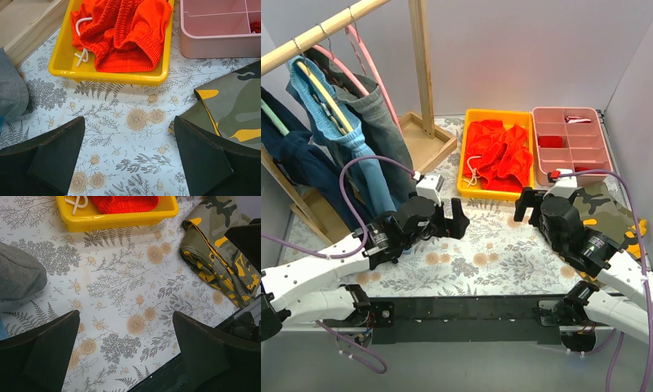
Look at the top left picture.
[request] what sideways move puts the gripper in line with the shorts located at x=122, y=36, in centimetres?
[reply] 1.7 cm to the left.
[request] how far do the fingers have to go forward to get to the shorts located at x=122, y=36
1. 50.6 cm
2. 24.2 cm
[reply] 2
